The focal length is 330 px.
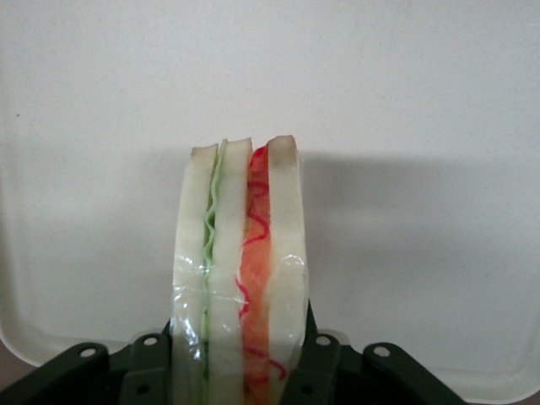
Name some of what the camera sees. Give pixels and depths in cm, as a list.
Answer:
- sandwich (240, 270): 11.1 cm

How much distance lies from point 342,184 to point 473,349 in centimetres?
15.7

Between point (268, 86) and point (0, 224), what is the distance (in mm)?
185

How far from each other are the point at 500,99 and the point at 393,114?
0.059 meters

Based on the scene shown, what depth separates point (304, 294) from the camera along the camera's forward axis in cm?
10.8

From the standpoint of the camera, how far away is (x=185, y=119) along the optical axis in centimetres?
18.4

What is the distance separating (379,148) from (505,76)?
0.076m

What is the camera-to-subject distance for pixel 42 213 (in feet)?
0.660

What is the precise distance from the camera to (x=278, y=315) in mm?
107

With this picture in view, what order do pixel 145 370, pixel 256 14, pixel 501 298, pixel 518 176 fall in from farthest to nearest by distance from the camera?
pixel 501 298, pixel 518 176, pixel 256 14, pixel 145 370

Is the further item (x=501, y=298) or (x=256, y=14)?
(x=501, y=298)

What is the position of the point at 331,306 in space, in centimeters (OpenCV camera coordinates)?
(3.9, 6.7, 21.9)

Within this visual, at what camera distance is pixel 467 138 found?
0.186 metres

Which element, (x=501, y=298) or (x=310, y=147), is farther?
(x=501, y=298)

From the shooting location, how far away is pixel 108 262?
0.211 metres

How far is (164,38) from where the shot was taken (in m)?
0.172

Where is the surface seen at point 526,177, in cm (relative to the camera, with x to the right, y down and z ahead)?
(15.0, -1.7, 19.2)

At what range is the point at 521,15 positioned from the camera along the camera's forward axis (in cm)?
16.8
